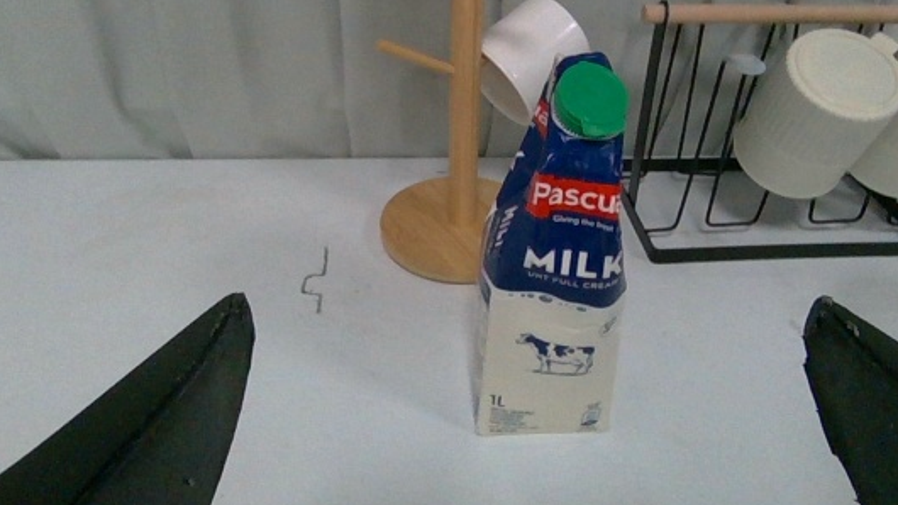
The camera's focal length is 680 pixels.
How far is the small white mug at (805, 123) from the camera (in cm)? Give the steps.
True size ~ 12.7 cm
Edge pixels: (757, 183), (880, 34)
Apparent size = sqrt((880 - 757)**2 + (183 - 34)**2) = 193 px
Distance = focal length * true size / apparent size = 680 * 12.7 / 193 = 44.7 cm
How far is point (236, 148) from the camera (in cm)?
61.7
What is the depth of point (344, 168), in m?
0.62
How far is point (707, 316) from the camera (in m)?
0.46
